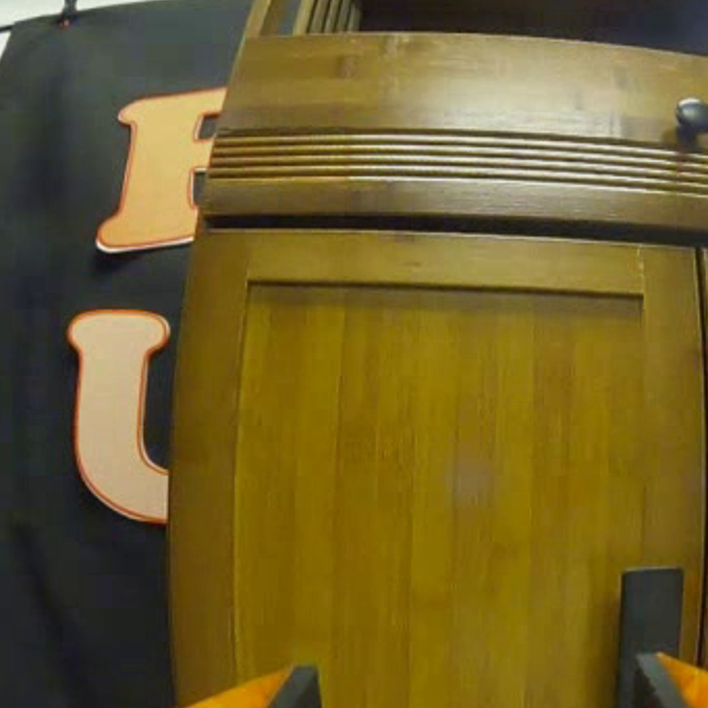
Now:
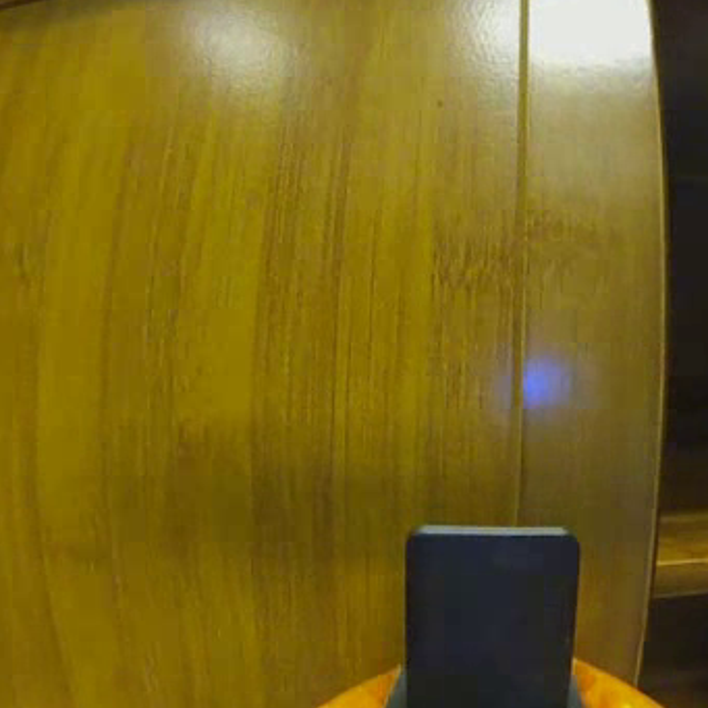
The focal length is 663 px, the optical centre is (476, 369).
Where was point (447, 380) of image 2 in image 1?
[641, 473]
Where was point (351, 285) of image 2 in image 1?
[593, 427]
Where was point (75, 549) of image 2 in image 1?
[433, 573]
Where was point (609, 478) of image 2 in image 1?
out of view
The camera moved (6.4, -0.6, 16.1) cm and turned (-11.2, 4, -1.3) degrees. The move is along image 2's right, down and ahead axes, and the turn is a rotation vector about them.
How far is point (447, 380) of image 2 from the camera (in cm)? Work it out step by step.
In image 1: (641, 473)
Lens distortion: too large to triangulate
Depth by eye ≈ 15.7 cm
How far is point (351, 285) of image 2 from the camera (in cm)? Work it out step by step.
In image 1: (593, 427)
Lens distortion: too large to triangulate
Depth by eye ≈ 15.6 cm
